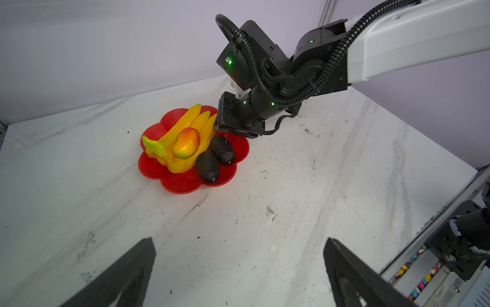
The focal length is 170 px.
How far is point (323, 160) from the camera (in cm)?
46.7
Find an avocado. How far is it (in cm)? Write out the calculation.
Position in the image: (222, 147)
Edge pixels: (215, 155), (231, 144)
Size in the image = √((231 - 215)² + (155 - 144)²) = 19 px
Real size ≈ 4.4 cm
Distance = focal length × real size / size in the image = 170 × 4.4 / 19 = 39.4 cm
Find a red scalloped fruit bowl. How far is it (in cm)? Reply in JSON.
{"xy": [179, 183], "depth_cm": 37.1}
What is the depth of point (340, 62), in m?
0.195
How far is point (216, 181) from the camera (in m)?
0.362
